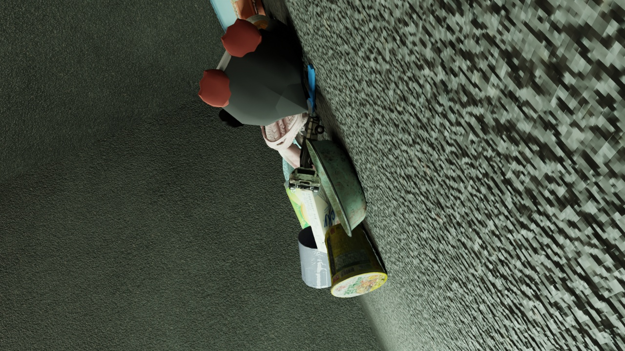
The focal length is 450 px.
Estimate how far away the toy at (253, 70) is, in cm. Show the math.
Endpoints: (257, 15), (257, 126)
Actual size: about 16.4 cm
Size in pixels = 126 - 15 = 111 px
Distance from the camera = focal length * actual size / size in pixels = 450 * 16.4 / 111 = 66.5 cm
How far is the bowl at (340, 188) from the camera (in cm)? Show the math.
Endpoints: (310, 139), (350, 236)
Actual size: about 15.4 cm
Size in pixels = sqrt((350 - 310)^2 + (236 - 139)^2) = 105 px
Distance from the camera = focal length * actual size / size in pixels = 450 * 15.4 / 105 = 66.0 cm
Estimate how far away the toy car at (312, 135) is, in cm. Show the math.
Endpoints: (318, 115), (301, 167)
Actual size: about 8.9 cm
Size in pixels = sqrt((318 - 301)^2 + (167 - 115)^2) = 55 px
Distance from the camera = focal length * actual size / size in pixels = 450 * 8.9 / 55 = 72.8 cm
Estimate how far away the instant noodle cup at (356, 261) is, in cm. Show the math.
Endpoints: (357, 225), (357, 295)
Actual size: about 12.2 cm
Size in pixels = 295 - 225 = 70 px
Distance from the camera = focal length * actual size / size in pixels = 450 * 12.2 / 70 = 78.4 cm
